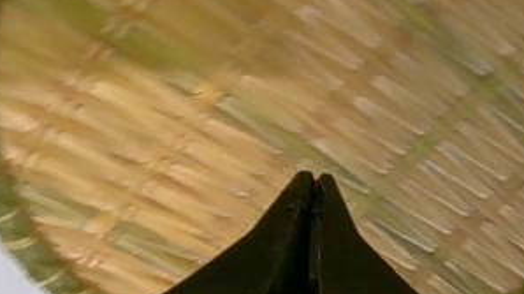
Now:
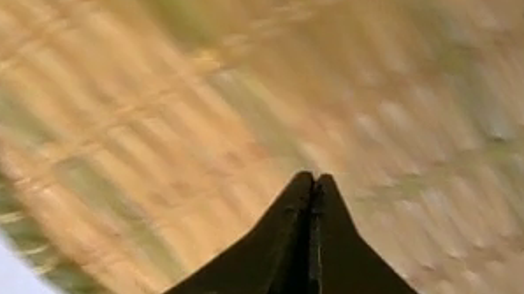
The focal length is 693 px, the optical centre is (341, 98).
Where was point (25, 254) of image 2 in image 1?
out of view
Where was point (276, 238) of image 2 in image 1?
on the gripper
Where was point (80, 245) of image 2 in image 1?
out of view
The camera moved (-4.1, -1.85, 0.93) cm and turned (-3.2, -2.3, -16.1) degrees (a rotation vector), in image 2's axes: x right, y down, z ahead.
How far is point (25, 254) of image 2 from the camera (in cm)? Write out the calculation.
Same point in image 1: out of view, so can't triangulate
Estimated depth ≈ 17.0 cm
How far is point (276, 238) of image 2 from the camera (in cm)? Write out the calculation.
Same point in image 1: it moves with the camera, so can't triangulate
Estimated depth ≈ 10.5 cm
